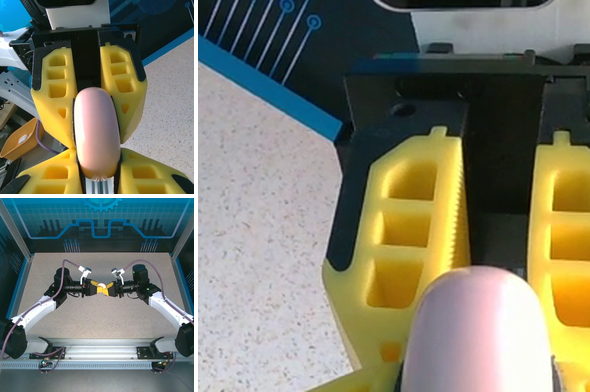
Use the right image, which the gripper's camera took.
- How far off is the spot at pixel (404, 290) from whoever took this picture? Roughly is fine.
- Around 12 cm.
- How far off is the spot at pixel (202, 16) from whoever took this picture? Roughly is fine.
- Around 74 cm.
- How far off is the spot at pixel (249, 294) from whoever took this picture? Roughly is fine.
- Around 48 cm.
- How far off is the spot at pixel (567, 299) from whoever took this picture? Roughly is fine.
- Around 11 cm.
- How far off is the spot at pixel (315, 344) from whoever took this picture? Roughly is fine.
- Around 47 cm.
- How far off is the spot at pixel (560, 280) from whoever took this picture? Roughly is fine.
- Around 11 cm.
